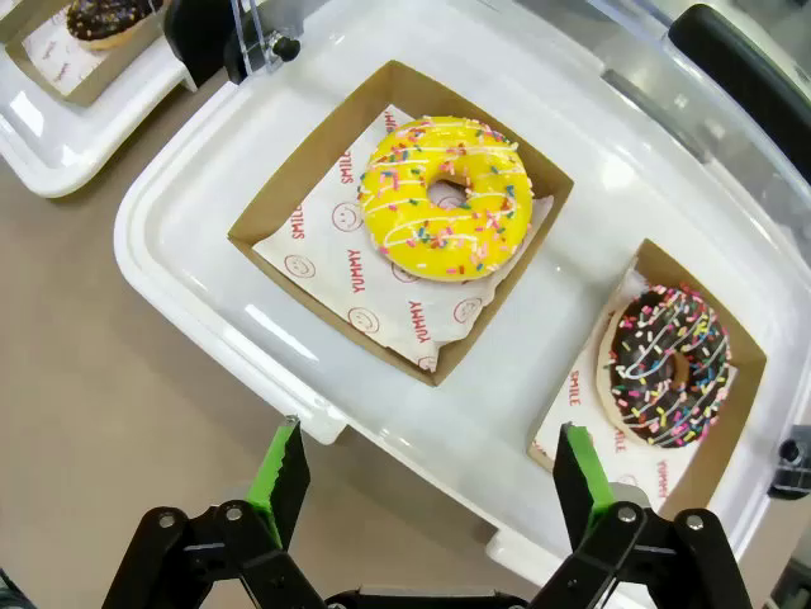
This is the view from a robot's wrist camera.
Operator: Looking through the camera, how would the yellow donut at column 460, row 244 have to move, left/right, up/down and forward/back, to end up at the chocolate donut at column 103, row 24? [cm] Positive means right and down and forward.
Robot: (-25, -18, 1)
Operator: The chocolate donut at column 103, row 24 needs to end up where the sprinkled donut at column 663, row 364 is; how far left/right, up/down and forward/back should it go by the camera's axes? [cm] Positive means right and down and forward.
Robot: (36, 24, -1)
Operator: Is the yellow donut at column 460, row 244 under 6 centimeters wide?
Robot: no
